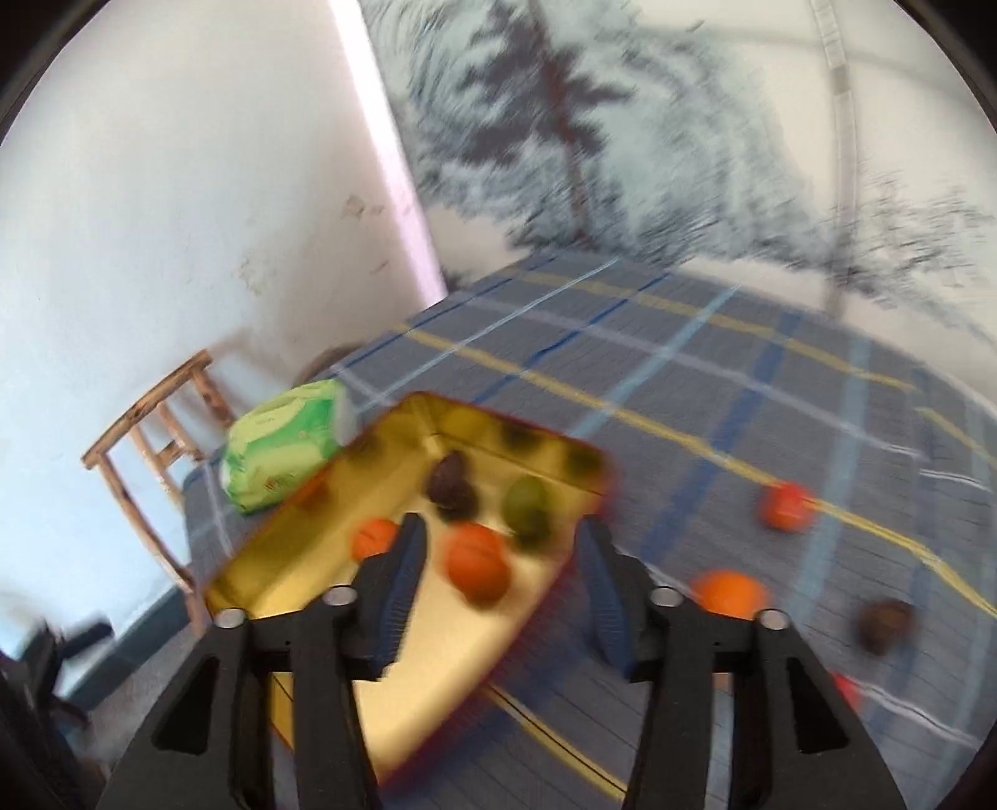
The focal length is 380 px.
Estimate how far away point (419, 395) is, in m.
0.299
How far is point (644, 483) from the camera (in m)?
0.252
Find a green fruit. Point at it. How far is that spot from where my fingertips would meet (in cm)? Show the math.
Where the fingertips would meet: pixel (503, 527), depth ≈ 12.9 cm
Green fruit: pixel (528, 499), depth ≈ 22.2 cm
Ahead = object depth - fingertip depth = 22.2 - 12.9 = 9.3 cm
Right of the fingertips ≈ 1.5 cm
Down from the fingertips ≈ 0.9 cm
Total distance = √(ahead² + right² + down²) = √(9.3² + 1.5² + 0.9²) = 9.5 cm
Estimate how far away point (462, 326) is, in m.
0.490
